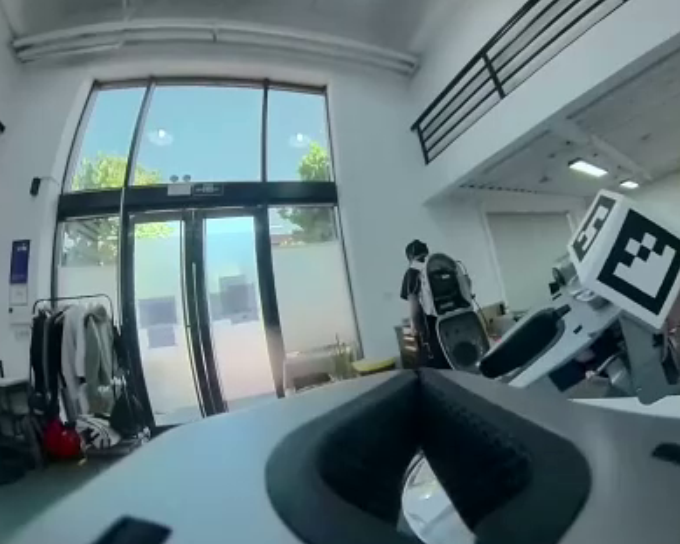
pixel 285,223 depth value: 4.0 m
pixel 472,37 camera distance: 2.7 m
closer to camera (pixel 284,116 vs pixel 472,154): pixel 472,154
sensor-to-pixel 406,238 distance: 4.2 m
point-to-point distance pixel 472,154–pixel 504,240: 2.5 m
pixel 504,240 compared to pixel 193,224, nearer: pixel 193,224
